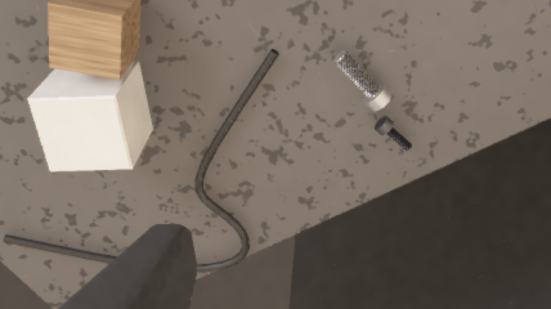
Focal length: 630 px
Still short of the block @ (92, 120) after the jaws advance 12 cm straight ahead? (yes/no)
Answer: yes
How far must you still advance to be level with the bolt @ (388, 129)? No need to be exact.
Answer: 25 cm
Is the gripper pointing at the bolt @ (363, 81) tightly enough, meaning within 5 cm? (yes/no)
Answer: no
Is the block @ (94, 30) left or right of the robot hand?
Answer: left
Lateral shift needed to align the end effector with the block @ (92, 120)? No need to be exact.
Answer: left by 15 cm
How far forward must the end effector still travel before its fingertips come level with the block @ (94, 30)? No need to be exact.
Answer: 22 cm
